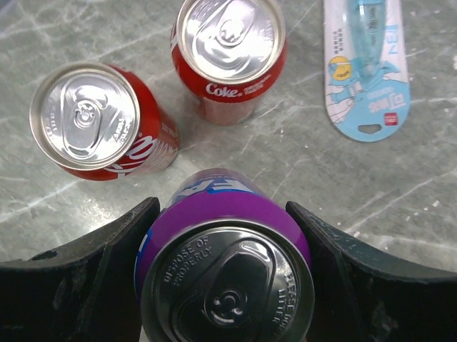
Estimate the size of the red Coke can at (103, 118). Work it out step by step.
Actual span ≈ 6.4 cm
Endpoints: (32, 131), (161, 108)
Span in pixels = √((161 − 32)² + (131 − 108)²) = 131 px
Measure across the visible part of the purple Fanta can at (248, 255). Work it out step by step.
Actual span ≈ 5.8 cm
Endpoints: (138, 255), (309, 255)
Span in pixels = 309 − 138 = 171 px
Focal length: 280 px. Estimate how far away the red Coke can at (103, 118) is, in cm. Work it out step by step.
Depth = focal length × actual span ÷ span in pixels = 280 × 6.4 ÷ 131 = 13.7 cm
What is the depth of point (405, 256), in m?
0.26
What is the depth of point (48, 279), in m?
0.06
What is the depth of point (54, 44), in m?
0.25
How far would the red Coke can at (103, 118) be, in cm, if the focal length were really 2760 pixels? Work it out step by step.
Depth = focal length × actual span ÷ span in pixels = 2760 × 6.4 ÷ 131 = 134.8 cm
